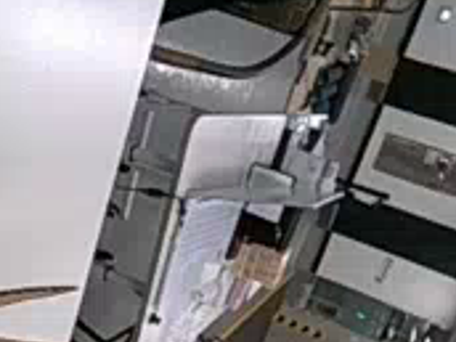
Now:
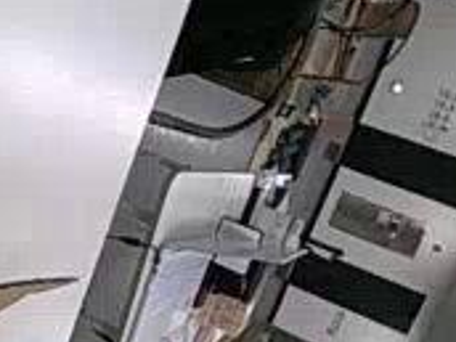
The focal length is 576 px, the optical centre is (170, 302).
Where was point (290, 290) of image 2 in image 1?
[333, 238]
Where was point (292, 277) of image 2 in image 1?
[335, 224]
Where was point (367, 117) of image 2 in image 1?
[412, 51]
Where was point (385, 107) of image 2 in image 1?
[432, 37]
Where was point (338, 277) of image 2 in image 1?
[383, 222]
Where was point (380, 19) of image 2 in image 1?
out of view
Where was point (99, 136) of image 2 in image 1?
[93, 74]
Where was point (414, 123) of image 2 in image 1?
out of view
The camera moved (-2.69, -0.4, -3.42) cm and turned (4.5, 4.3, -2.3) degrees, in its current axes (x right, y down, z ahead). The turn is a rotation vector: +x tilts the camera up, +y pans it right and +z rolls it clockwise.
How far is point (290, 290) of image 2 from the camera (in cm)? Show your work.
Same point in image 1: (333, 238)
Lens distortion: small
With the camera's turn undone = (333, 238) rotated by (-4.5, -4.3, 2.3) degrees = (288, 290)
Parallax in x = 288 - 290 = -2 px, too small to triangulate
Depth: about 1007.7 cm
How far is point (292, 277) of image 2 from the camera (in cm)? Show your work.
Same point in image 1: (335, 224)
Lens distortion: small
With the camera's turn undone = (335, 224) rotated by (-4.5, -4.3, 2.3) degrees = (290, 276)
Parallax in x = 290 - 292 = -2 px, too small to triangulate
Depth: about 1004.0 cm
